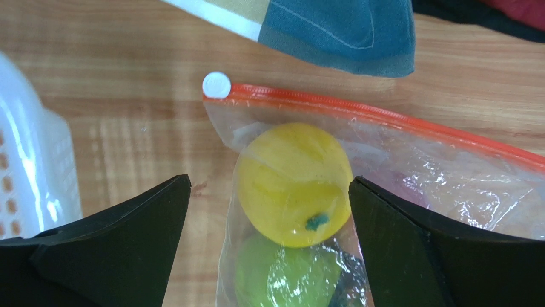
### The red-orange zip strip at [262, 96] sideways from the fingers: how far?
Left by 0.5 cm

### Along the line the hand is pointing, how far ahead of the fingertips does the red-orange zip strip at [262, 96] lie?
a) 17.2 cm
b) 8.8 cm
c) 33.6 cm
b

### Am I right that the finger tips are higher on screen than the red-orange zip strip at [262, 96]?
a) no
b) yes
a

